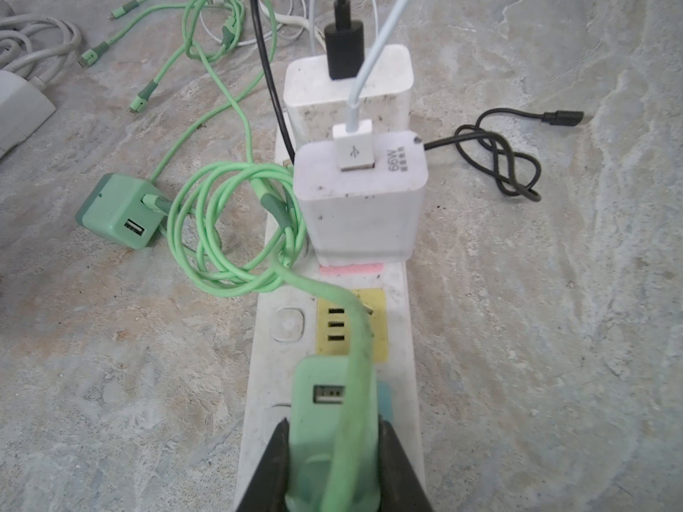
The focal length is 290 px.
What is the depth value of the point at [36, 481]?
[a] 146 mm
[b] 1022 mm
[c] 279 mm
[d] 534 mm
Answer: a
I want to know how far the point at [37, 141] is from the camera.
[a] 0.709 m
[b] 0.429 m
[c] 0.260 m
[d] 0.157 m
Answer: c
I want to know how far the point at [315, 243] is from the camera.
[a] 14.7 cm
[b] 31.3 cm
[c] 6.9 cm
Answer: a
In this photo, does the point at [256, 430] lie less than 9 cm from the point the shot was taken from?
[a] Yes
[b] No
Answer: b
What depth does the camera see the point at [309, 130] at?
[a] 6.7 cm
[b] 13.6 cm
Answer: b
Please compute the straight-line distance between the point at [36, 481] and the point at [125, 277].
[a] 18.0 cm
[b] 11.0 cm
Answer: b
